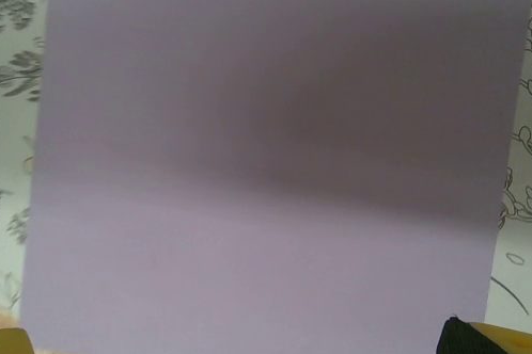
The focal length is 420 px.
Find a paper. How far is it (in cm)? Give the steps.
Position in the image: (278, 109)
Endpoints: (40, 124), (503, 178)
Apparent size = √((503 - 40)² + (178 - 124)²) = 466 px
Actual size ≈ 19.4 cm
Depth = focal length × actual size / apparent size = 420 × 19.4 / 466 = 17.5 cm
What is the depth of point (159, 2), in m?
0.176
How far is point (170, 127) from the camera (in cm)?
17.7
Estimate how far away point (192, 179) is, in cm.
17.7
